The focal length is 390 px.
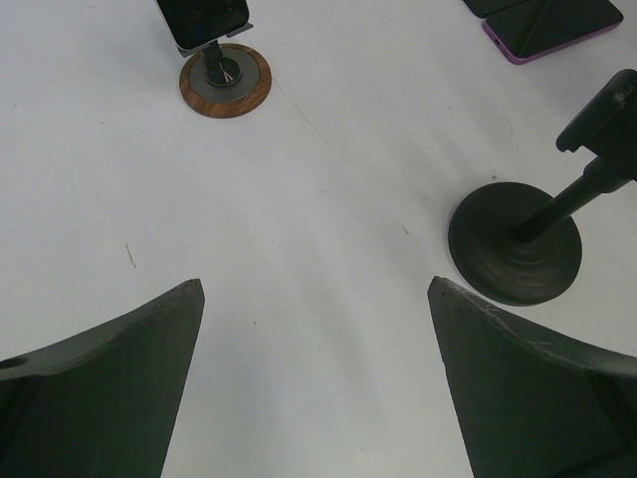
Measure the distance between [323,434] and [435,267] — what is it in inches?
6.31

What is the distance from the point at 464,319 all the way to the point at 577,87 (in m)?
0.41

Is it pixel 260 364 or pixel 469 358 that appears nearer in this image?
pixel 469 358

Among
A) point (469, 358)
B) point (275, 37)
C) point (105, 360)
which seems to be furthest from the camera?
point (275, 37)

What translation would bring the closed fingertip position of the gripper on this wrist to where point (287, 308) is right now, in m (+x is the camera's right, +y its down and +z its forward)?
(-0.026, 0.036, 0.166)

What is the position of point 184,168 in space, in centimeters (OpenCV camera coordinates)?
(-12.7, -6.8, 35.9)

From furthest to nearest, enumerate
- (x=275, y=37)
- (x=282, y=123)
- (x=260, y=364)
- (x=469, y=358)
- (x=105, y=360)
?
(x=275, y=37) > (x=282, y=123) > (x=260, y=364) > (x=469, y=358) > (x=105, y=360)

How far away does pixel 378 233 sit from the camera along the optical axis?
34.1 cm

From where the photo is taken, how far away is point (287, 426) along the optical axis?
0.28 metres

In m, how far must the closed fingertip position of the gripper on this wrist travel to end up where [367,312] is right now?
0.18

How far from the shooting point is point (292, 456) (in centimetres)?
27.8

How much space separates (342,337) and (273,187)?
5.75 inches

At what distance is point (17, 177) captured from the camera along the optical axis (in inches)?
13.85

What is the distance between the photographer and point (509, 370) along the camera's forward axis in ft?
0.30

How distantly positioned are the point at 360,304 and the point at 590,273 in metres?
0.20

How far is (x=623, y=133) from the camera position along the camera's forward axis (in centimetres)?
17.5

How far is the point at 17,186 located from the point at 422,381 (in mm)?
390

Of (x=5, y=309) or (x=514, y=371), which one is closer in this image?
(x=514, y=371)

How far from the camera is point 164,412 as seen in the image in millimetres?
116

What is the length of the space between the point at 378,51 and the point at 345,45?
36 millimetres

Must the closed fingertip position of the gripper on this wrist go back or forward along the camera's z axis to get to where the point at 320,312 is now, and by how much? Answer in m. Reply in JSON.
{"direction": "forward", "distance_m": 0.166}

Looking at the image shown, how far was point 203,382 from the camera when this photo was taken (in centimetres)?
29.4

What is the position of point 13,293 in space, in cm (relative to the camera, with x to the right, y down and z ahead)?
(-25.1, 4.2, 31.4)

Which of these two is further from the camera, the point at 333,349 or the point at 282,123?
the point at 282,123

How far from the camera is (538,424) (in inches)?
3.13

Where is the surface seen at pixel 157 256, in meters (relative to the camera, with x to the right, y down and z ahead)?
(-0.139, 0.012, 0.328)

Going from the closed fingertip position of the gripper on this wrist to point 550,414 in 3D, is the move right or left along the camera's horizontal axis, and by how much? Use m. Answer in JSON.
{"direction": "right", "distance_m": 0.047}
